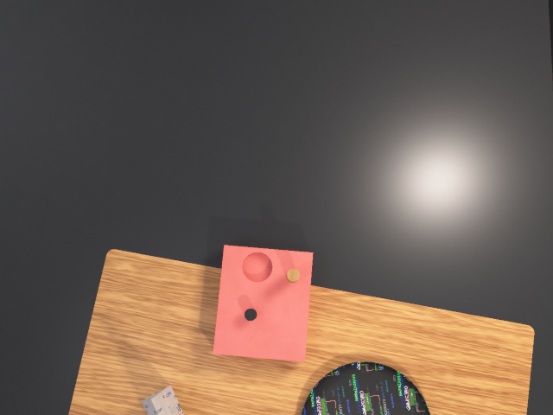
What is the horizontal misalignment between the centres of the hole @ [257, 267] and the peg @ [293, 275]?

5.3 cm

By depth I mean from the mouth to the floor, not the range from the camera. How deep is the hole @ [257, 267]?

1.2 cm

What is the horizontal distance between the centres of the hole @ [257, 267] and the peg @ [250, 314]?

6.9 cm

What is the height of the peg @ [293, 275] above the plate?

4.8 cm

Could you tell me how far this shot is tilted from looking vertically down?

10 deg

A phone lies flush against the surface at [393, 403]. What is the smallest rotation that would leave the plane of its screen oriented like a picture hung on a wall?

90 deg

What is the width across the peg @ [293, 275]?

1.8 cm

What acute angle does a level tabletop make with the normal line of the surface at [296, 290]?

90 deg

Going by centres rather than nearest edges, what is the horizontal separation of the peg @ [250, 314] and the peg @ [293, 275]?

8.1 cm

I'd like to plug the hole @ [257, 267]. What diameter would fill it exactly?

4.4 cm

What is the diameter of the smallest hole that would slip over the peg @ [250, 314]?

1.7 cm

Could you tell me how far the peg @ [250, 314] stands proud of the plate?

2.0 cm

